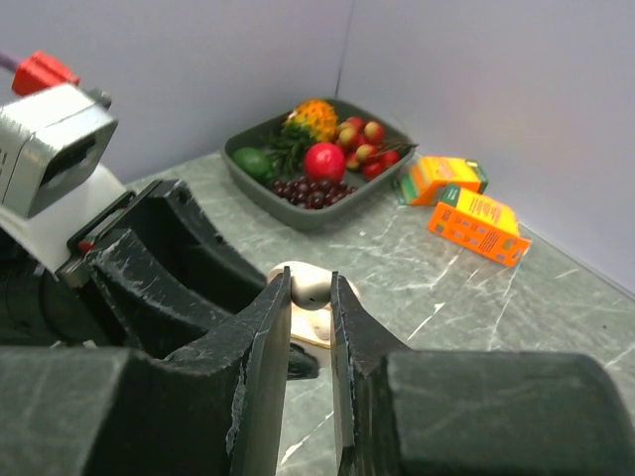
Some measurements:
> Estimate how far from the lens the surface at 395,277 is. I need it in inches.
About 24.7 inches.
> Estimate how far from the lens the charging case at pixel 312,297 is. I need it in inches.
About 5.8 inches.
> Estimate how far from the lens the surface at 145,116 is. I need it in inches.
About 25.9 inches.
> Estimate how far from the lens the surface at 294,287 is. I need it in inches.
About 5.8 inches.
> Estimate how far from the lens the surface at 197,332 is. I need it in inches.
About 7.2 inches.
